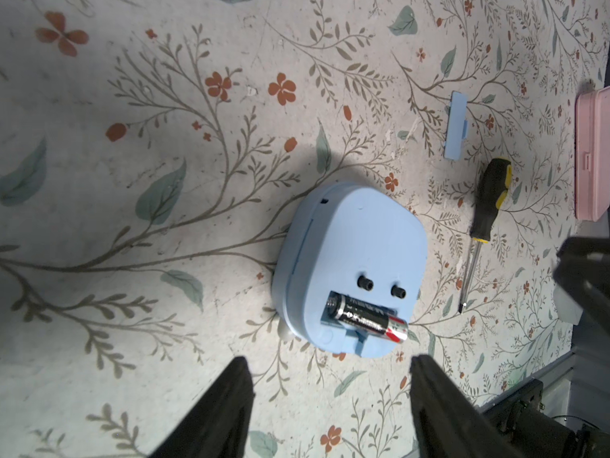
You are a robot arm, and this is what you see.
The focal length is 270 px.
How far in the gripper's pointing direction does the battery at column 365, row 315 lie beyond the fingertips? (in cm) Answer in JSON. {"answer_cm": 4.8}
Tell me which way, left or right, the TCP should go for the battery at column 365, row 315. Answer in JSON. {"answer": "right"}
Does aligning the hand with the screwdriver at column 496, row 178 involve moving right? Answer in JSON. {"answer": true}
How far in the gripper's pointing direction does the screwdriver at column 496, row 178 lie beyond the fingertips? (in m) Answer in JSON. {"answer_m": 0.190}
